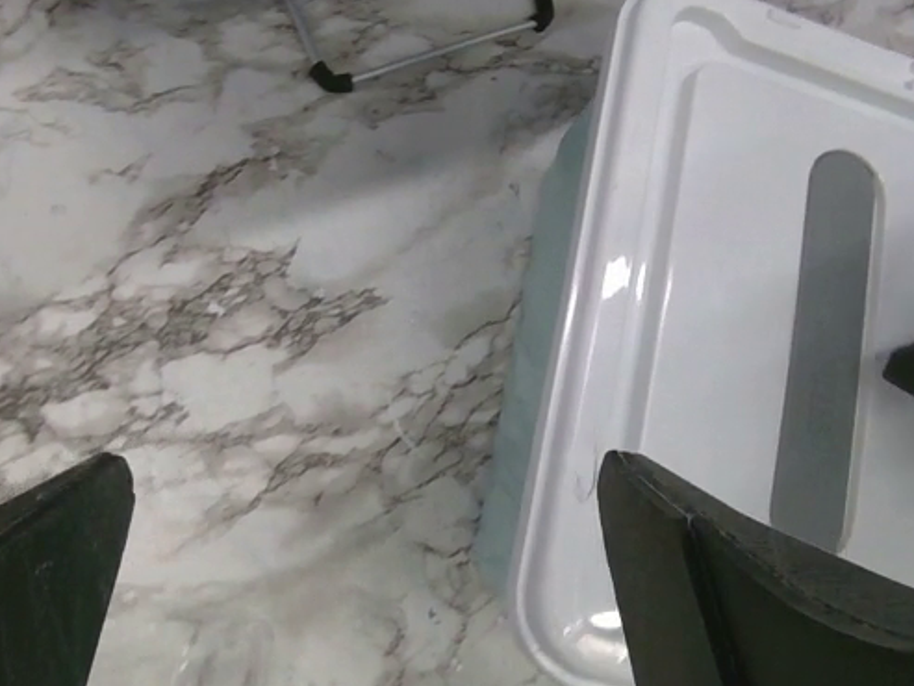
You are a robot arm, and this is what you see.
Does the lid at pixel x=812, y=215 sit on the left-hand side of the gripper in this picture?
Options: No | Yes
No

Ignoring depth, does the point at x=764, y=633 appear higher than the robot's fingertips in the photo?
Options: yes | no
no

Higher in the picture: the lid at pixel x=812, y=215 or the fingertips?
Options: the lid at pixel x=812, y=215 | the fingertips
the lid at pixel x=812, y=215

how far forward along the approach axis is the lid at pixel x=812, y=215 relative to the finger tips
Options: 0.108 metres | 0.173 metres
0.173 metres

